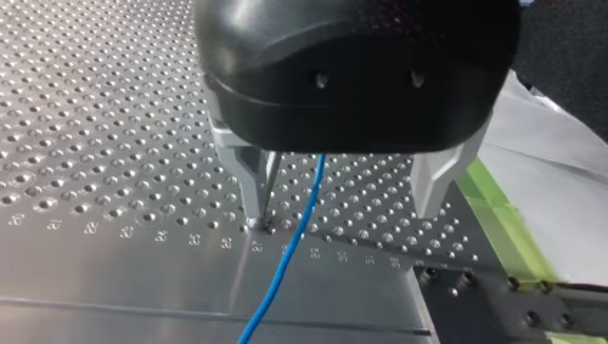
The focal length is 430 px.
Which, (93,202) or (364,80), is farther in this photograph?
(93,202)

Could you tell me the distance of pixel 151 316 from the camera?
0.749ft

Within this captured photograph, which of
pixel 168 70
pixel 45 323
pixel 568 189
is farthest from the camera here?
pixel 568 189

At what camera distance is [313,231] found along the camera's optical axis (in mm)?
312

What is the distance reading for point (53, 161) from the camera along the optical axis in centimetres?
29.6

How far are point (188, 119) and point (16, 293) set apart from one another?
0.20m

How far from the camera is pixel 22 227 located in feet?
0.81

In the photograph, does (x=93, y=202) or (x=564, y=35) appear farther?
(x=564, y=35)

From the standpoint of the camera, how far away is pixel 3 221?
9.76 inches

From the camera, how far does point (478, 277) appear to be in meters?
0.32

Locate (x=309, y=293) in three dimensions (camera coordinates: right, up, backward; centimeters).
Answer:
(0.0, -6.6, -26.8)

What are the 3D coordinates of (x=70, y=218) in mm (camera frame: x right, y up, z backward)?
(-143, -20, -263)

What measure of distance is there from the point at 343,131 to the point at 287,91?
0.052 ft

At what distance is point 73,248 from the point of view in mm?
247

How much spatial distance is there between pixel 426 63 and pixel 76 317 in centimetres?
21.2

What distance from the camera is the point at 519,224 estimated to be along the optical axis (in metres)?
0.39

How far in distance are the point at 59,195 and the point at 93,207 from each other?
0.02 meters

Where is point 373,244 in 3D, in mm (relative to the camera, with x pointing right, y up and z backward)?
(47, -43, -319)

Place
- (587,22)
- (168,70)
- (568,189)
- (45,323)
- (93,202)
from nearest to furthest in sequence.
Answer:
(45,323) < (93,202) < (168,70) < (568,189) < (587,22)

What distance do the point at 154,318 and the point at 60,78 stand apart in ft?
0.83

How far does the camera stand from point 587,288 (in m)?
0.35

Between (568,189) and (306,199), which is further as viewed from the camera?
(568,189)

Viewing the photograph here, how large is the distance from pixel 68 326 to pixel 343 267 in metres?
0.16
